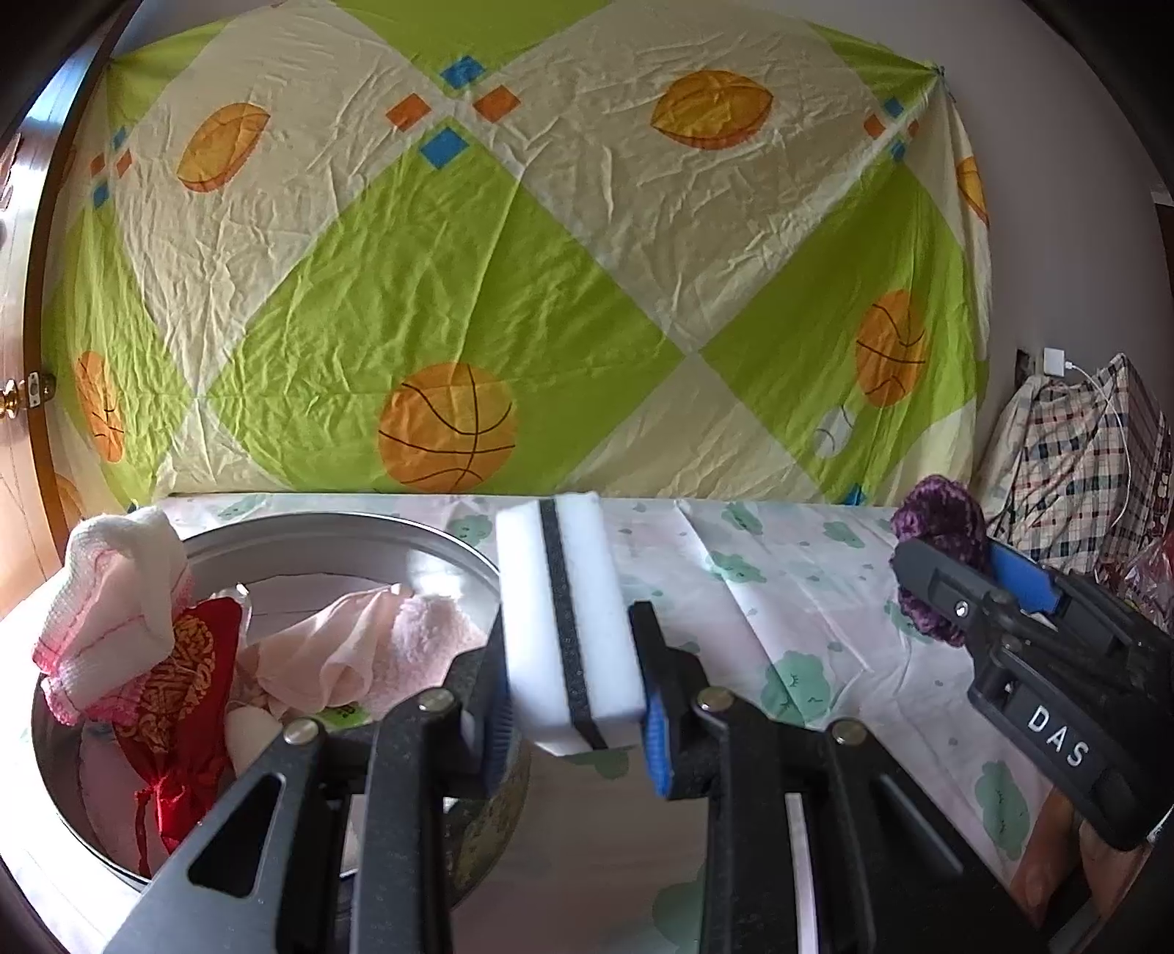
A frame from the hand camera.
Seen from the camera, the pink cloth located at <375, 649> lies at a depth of 6.4 in.
